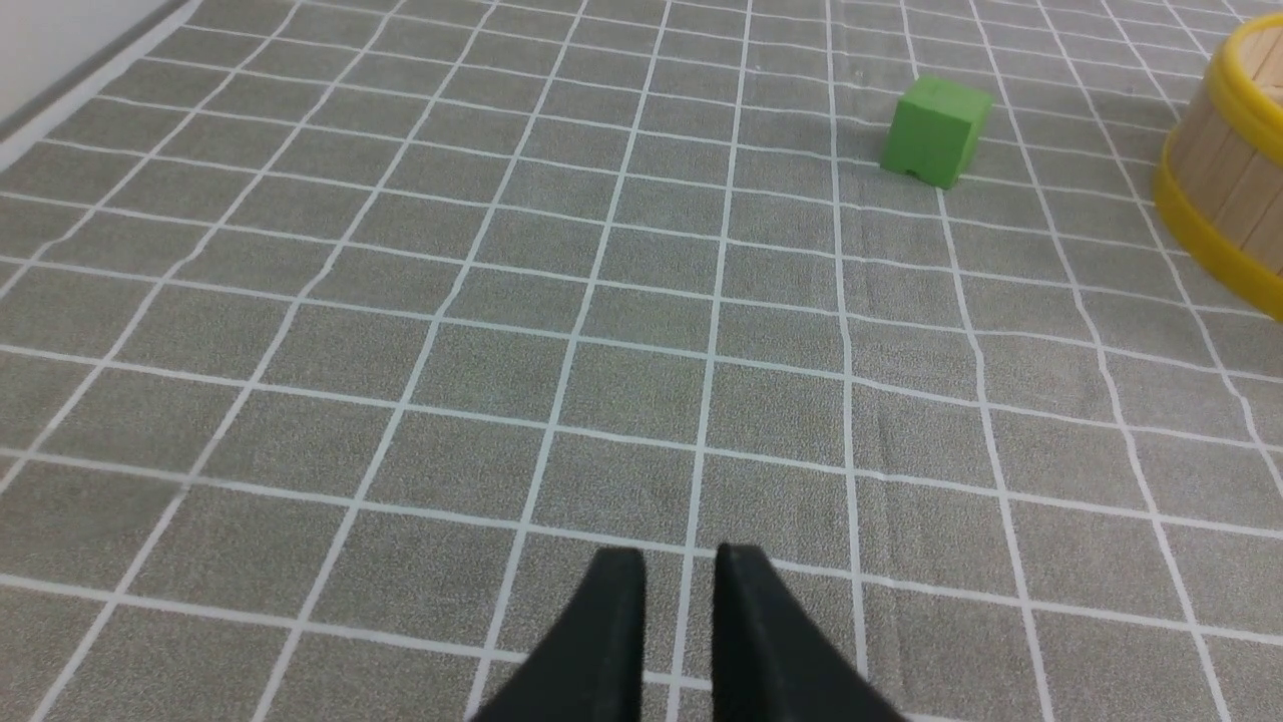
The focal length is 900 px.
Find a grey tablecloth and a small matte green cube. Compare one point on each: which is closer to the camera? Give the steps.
Grey tablecloth: at (562, 300), depth ~ 33.4 cm
Small matte green cube: at (936, 130), depth ~ 40.9 cm
Depths: 33.4 < 40.9
Closer: grey tablecloth
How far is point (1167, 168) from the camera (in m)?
0.428
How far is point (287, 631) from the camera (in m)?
0.228
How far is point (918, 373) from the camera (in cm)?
32.3
